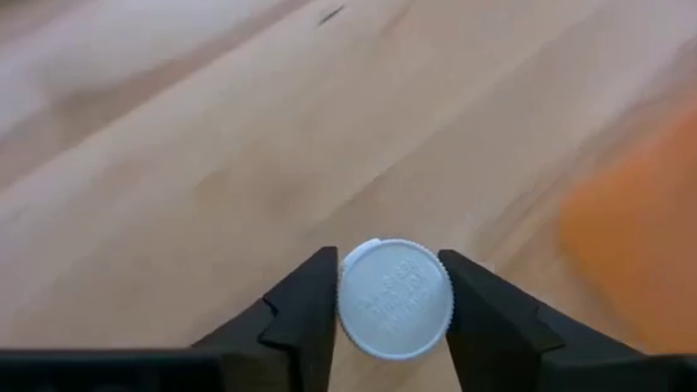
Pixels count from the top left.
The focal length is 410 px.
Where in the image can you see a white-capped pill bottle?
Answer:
(x=393, y=299)
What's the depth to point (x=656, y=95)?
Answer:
Looks like 20.8 centimetres.
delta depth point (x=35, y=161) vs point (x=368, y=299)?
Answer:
Depth difference is 8.8 centimetres.
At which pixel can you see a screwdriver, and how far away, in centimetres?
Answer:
The camera can't see the screwdriver from here.
